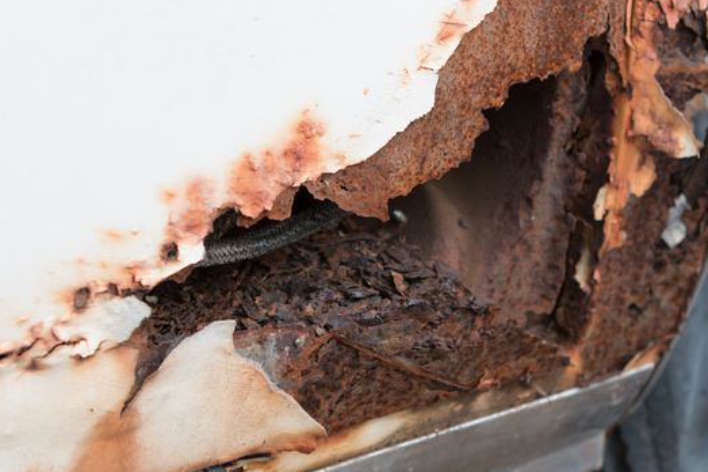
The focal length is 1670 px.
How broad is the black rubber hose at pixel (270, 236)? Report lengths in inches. The real width of the black rubber hose at pixel (270, 236) is roughly 0.7 in.
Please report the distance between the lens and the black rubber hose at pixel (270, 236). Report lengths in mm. The estimated depth of the black rubber hose at pixel (270, 236) from the camera is 1127 mm.
